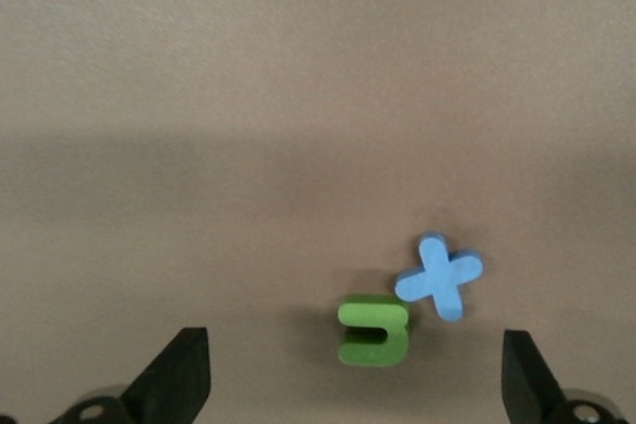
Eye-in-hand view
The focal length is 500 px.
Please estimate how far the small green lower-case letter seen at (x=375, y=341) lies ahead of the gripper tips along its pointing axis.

0.7 cm

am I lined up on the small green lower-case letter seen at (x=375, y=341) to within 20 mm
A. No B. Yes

B. Yes

